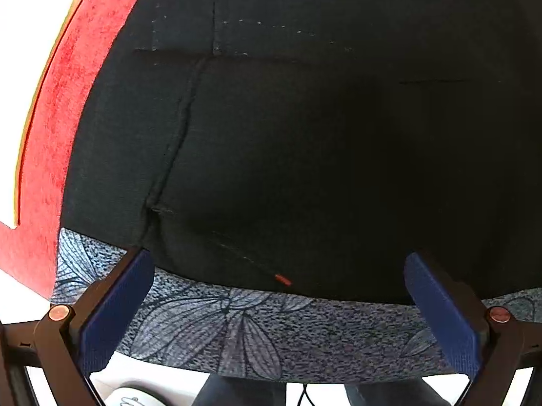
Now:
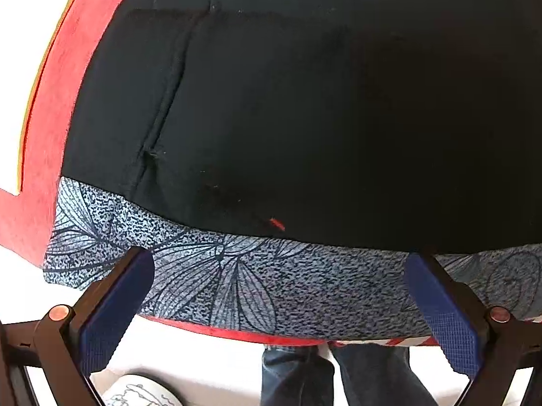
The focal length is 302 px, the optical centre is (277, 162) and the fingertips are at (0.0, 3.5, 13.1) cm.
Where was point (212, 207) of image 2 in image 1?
[218, 262]
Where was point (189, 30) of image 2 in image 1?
[195, 77]
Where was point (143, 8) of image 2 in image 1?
[143, 48]
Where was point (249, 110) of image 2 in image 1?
[257, 167]
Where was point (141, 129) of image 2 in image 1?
[144, 181]
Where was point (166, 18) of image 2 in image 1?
[169, 59]
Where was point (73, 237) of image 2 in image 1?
[77, 288]
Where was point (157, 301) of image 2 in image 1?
[165, 353]
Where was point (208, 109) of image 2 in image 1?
[214, 164]
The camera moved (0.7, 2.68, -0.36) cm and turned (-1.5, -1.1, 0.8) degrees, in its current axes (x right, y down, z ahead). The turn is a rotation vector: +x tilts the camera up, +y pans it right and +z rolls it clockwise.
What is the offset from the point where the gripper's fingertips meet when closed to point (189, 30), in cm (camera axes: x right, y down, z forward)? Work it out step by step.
Same point in image 1: (195, 77)
Lens distortion: too large to triangulate
Depth ≈ 17.3 cm
Right of the camera ≈ -5.6 cm
Down from the camera ≈ -8.4 cm
From the fingertips = (right, down, depth) − fingertips = (-5.6, -8.4, 17.3) − (0.0, 3.5, 13.1) = (-5.6, -11.9, 4.2) cm
Between the fingers? no
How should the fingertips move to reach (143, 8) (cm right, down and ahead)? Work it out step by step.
Same point in image 1: (143, 48)
Lens distortion: too large to triangulate
Depth ≈ 17.9 cm
Right of the camera ≈ -9.5 cm
Down from the camera ≈ -11.0 cm
From the fingertips = (right, down, depth) − fingertips = (-9.5, -11.0, 17.9) − (0.0, 3.5, 13.1) = (-9.5, -14.5, 4.8) cm
Between the fingers? no
